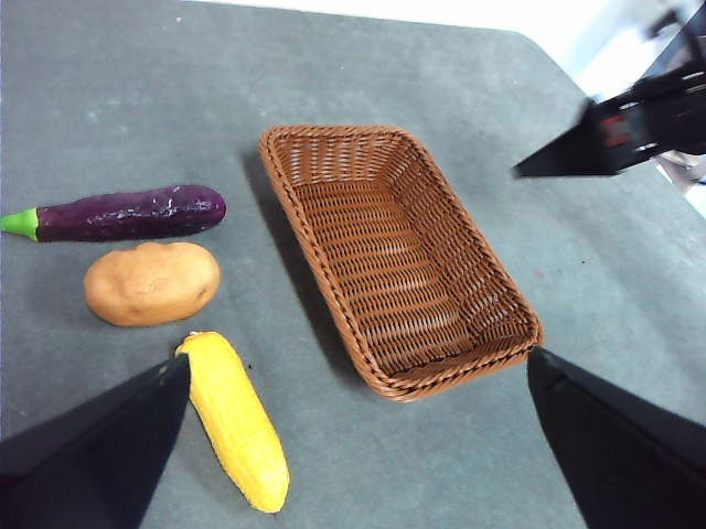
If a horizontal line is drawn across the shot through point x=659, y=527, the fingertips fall above it.
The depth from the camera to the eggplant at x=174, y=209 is 42.7 centimeters.
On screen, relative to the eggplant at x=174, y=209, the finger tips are lower.
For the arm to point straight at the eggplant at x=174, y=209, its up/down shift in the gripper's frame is 3.3 centimeters down.
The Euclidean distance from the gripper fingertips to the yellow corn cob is 23.2 centimeters.
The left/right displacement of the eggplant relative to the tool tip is 15.8 centimeters left.
